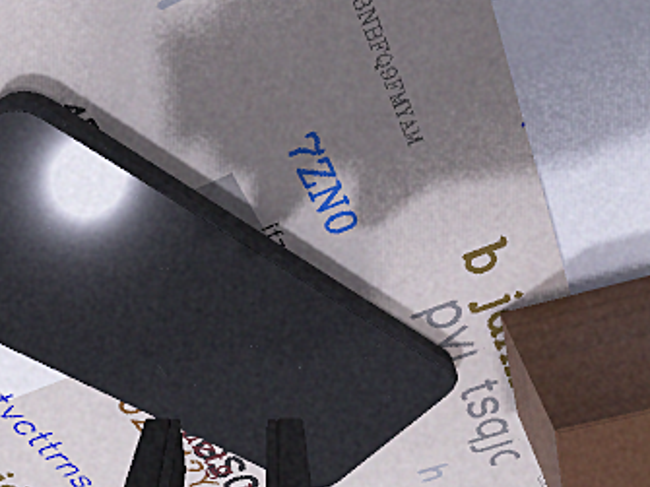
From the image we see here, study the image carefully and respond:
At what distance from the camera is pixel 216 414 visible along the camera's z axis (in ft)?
0.605

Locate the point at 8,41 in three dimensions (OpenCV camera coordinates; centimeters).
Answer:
(-6.7, -4.3, 13.2)

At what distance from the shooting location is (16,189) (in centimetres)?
14.1

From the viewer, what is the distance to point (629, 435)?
5.77 inches

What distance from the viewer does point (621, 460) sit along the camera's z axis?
5.96 inches

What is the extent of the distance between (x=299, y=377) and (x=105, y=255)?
64mm

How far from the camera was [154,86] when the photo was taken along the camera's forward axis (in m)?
0.139

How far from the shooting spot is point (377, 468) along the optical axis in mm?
215

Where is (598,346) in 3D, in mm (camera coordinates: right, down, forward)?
(68, 26, 161)

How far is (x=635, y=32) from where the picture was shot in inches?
5.61

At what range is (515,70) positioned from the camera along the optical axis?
14.5 centimetres

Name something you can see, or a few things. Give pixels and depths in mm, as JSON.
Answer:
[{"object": "phone", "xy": [162, 295], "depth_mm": 160}, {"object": "cube", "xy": [629, 404], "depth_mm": 145}]
